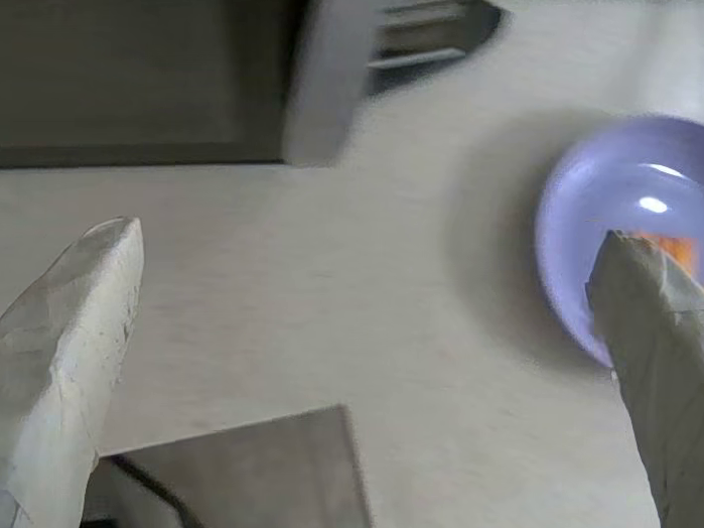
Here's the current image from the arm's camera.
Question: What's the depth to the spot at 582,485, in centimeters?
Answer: 46.4

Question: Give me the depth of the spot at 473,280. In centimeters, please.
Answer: 47.1

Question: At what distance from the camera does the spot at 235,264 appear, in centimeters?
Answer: 45.1

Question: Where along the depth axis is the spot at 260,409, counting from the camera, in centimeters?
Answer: 44.1

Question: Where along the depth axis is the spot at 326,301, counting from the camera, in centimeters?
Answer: 45.6

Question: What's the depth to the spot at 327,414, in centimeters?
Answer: 44.6

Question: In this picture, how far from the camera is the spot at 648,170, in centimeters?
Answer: 49.0

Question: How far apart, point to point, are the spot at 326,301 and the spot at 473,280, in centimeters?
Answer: 10.6

